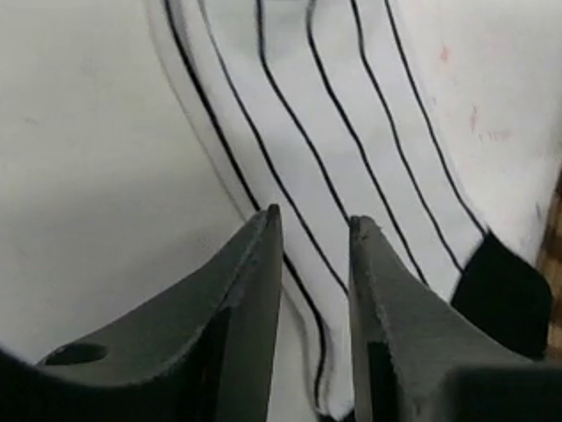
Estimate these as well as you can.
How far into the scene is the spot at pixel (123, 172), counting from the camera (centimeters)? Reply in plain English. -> The spot at pixel (123, 172) is at a depth of 19 cm.
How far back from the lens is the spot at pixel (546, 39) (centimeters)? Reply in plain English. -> The depth of the spot at pixel (546, 39) is 28 cm.
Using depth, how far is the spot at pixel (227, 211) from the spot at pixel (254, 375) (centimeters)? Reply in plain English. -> The straight-line distance between the spot at pixel (227, 211) and the spot at pixel (254, 375) is 10 cm.
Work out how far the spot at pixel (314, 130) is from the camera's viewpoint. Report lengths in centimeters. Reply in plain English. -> The estimated depth of the spot at pixel (314, 130) from the camera is 21 cm.
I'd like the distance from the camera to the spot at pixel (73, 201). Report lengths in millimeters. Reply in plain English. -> Along the camera's viewing axis, the spot at pixel (73, 201) is 180 mm out.
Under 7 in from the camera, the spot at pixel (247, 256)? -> yep
